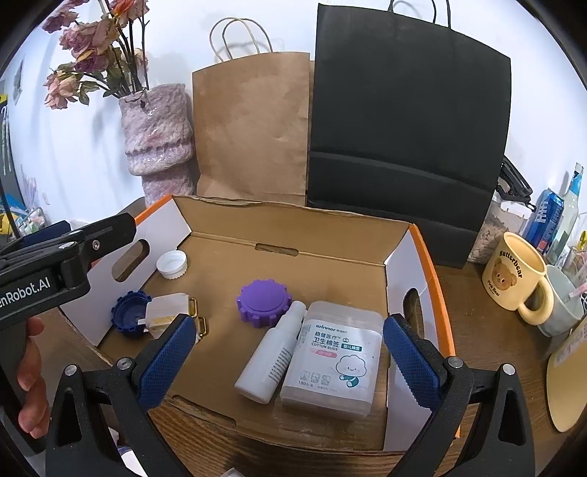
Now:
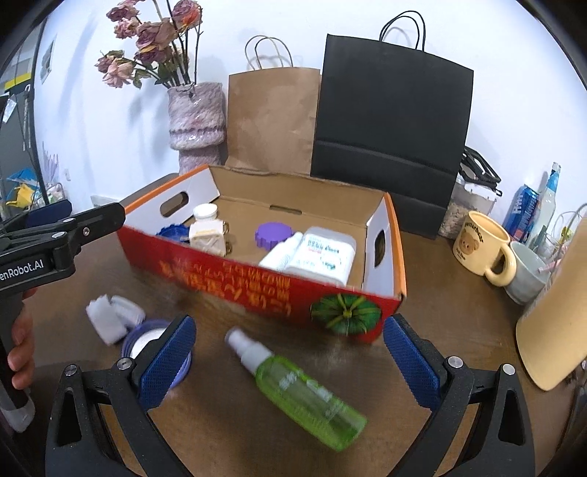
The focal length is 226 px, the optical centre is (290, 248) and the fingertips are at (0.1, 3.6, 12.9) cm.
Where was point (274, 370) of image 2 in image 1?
out of view
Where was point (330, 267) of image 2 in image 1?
[351, 382]
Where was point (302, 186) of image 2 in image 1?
[298, 219]
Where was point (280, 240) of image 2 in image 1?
[273, 314]
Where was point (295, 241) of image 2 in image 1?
[294, 321]
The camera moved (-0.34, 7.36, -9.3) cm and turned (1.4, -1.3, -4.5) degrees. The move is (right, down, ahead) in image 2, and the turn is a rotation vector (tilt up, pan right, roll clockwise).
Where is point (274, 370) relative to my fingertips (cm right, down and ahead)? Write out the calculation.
Match in image 1: out of view, so can't triangulate
Estimated depth ≈ 14.2 cm
Right of the camera ≈ -1.1 cm
Down from the camera ≈ 8.6 cm
From the fingertips = (right, down, depth) − fingertips = (-1.1, 8.6, 14.2) − (0.1, 3.6, 12.9) = (-1.2, 5.0, 1.3) cm
Would closing now pinch that exact spot? no
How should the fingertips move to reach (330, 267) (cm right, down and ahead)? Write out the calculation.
Match in image 1: (351, 382)
Lens distortion: too large to triangulate
Estimated depth ≈ 21.4 cm
Right of the camera = (x − centre x) × depth ÷ focal length = (330 − 290) × 21.4 ÷ 226 = 3.8 cm
Down from the camera = (y − centre y) × depth ÷ focal length = (267 − 248) × 21.4 ÷ 226 = 1.8 cm
From the fingertips = (right, down, depth) − fingertips = (3.8, 1.8, 21.4) − (0.1, 3.6, 12.9) = (3.7, -1.8, 8.5) cm
Would closing now pinch that exact spot? no
